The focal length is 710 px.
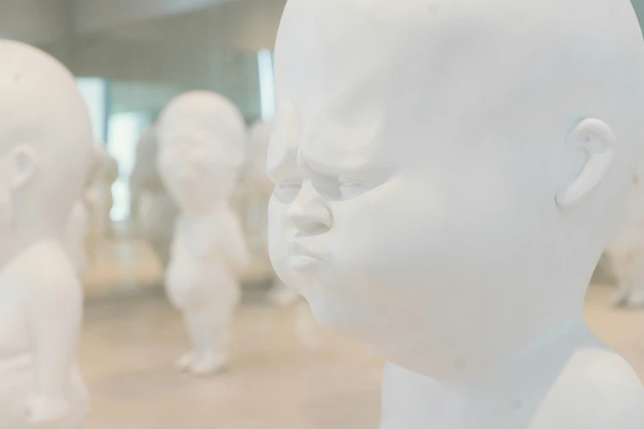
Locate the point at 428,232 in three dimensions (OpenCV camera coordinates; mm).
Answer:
(120, 20, 792)

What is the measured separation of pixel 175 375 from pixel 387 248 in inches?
78.6

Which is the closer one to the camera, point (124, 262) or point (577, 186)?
point (577, 186)

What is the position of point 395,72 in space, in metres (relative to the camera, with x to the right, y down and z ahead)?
(0.08, -0.16, 0.79)

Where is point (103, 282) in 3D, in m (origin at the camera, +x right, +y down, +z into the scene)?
(-1.26, 0.39, 4.07)

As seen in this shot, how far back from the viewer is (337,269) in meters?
0.83

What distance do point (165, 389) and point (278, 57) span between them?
5.80ft

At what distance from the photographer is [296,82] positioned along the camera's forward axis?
0.88 m

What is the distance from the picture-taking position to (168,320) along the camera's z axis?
3.53 m

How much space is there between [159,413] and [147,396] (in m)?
0.19

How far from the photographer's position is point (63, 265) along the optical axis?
147 cm

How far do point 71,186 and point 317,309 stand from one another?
2.65 feet

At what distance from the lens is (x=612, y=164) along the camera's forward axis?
826 millimetres

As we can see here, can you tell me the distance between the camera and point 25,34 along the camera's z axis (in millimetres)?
3277

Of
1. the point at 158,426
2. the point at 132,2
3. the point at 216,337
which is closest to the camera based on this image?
the point at 158,426

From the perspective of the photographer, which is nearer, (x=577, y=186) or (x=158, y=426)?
(x=577, y=186)

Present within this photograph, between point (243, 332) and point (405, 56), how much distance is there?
2562 mm

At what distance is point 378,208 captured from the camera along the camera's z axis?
80 centimetres

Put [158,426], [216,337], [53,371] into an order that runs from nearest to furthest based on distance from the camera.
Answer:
[53,371]
[158,426]
[216,337]

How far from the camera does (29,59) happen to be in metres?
1.47

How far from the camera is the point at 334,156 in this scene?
32.2 inches

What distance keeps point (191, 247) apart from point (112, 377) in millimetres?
567

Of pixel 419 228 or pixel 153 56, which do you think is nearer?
pixel 419 228
